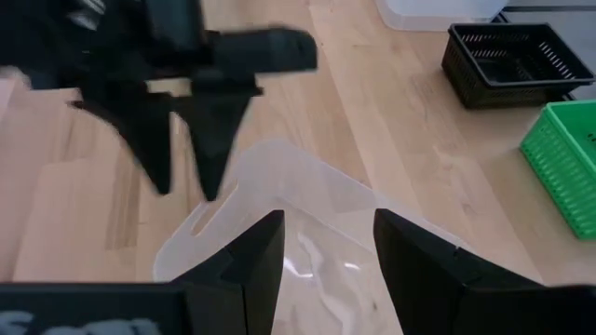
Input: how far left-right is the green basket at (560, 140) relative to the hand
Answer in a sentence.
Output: The sideways correction needed to align the end effector with the green basket at (560, 140) is 26.0 cm right.
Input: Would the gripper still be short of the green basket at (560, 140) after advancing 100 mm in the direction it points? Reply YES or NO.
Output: YES
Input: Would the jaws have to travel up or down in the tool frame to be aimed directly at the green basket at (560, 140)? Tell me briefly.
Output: Shift down.
